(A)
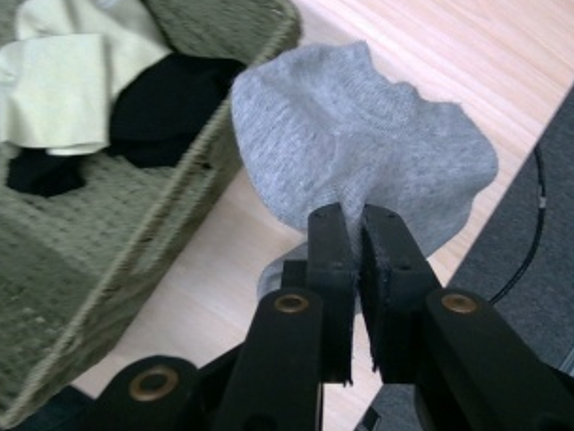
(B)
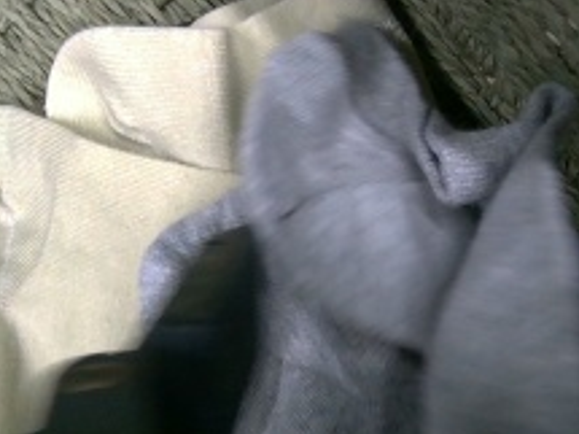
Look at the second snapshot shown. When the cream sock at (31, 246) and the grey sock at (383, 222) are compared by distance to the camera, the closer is the grey sock.
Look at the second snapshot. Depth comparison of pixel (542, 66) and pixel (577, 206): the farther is pixel (577, 206).
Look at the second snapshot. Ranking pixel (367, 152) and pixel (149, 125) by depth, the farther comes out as pixel (149, 125).
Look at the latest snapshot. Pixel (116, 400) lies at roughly 6.3 cm from the camera.
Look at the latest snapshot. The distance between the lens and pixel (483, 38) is 14.0 cm.
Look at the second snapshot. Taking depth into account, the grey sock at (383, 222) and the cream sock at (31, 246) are 8.7 cm apart.
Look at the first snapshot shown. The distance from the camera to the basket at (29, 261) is 32.9 cm.
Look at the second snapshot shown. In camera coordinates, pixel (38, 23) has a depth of 16.0 cm.
